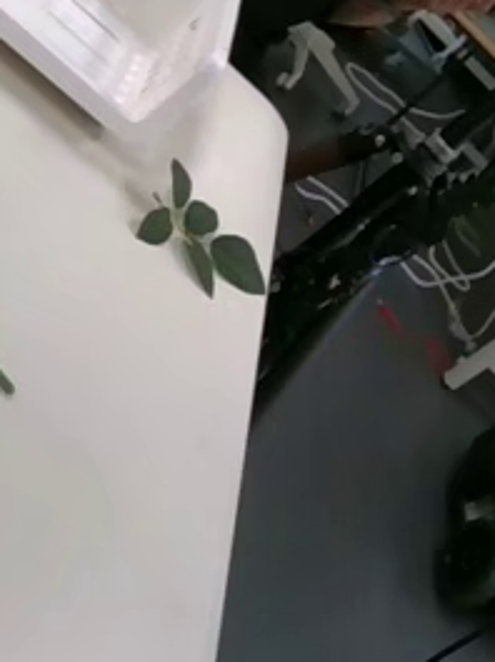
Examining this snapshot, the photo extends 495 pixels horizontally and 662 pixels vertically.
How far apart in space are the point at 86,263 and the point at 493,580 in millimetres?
1824

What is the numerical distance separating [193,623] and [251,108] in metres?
0.665

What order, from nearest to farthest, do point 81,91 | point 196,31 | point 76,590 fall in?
point 76,590
point 81,91
point 196,31

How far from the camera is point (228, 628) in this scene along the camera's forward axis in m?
1.790

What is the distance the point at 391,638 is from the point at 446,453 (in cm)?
75.4

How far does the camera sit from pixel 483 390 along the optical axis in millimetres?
3214

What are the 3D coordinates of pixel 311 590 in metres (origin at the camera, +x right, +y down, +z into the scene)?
(0.122, 0.499, 2.009)

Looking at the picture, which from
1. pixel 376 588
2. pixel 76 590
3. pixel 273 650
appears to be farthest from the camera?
pixel 376 588

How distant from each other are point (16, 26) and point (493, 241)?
133.99 inches

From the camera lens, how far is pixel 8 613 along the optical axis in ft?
1.611

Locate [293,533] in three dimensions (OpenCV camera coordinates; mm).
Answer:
(91, 403, 2074)

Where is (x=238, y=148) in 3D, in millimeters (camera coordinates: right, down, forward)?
(-9, -191, 1009)

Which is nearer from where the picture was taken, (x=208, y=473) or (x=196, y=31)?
(x=208, y=473)

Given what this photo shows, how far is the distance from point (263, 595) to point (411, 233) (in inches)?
37.25

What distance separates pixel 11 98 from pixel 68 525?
358 mm

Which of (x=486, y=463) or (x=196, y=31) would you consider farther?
(x=486, y=463)

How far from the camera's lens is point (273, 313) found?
1266 mm

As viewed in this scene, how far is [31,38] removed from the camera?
2.446 ft

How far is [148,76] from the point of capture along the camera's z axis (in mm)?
917

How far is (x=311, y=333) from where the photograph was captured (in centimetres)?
126.0

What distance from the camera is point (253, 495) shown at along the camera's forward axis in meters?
2.044

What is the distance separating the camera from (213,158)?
3.106ft

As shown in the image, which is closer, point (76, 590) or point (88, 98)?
point (76, 590)
